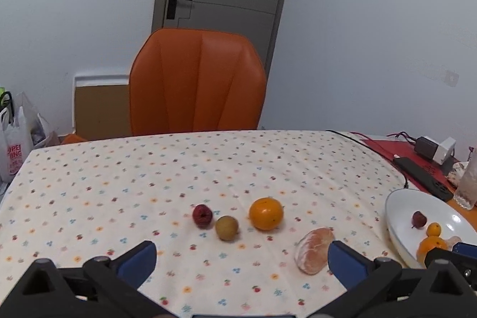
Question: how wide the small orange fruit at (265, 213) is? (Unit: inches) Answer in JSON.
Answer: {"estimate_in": 1.6}

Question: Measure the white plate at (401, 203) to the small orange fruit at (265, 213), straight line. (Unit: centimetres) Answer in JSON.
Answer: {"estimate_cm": 23.4}

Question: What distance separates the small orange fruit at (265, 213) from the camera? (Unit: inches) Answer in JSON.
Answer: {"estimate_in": 11.9}

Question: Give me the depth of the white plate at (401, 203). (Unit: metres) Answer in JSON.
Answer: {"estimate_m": 0.369}

